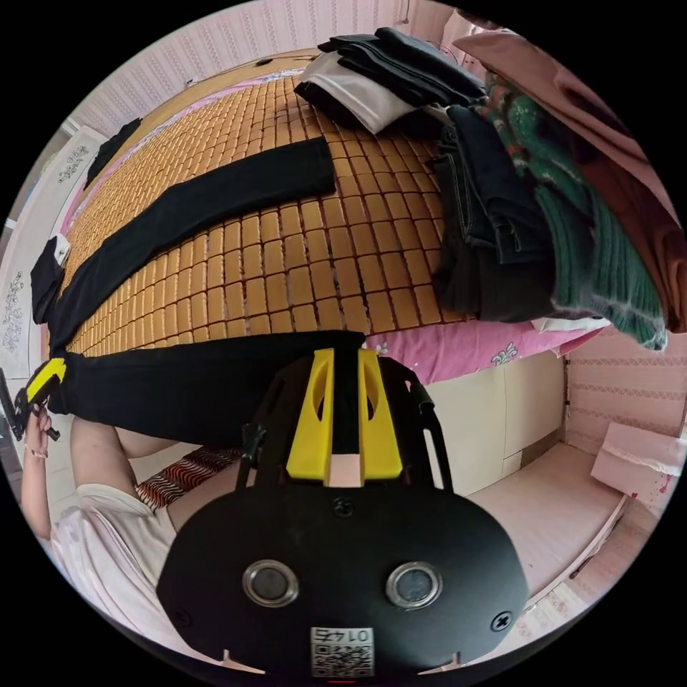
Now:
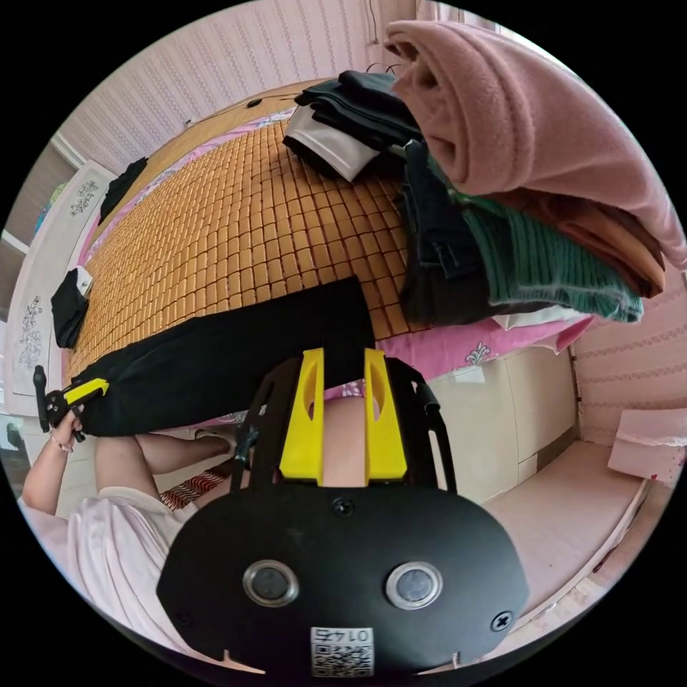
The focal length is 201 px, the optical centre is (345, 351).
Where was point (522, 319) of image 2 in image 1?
[554, 324]
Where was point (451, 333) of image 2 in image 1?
[486, 330]
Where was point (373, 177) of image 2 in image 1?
[401, 135]
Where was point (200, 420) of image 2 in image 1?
moved
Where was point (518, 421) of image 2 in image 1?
[508, 418]
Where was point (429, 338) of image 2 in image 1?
[463, 333]
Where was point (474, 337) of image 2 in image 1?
[506, 336]
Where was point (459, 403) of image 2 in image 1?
[453, 394]
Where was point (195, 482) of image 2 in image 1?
[173, 472]
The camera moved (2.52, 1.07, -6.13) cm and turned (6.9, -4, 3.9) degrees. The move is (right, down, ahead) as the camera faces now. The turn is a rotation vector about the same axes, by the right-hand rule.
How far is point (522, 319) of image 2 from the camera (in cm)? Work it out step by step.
Same point in image 1: (554, 324)
Lens distortion: too large to triangulate
Depth by eye ≈ 20.6 cm
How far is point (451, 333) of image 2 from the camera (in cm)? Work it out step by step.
Same point in image 1: (486, 330)
Lens distortion: too large to triangulate
Depth by eye ≈ 23.3 cm
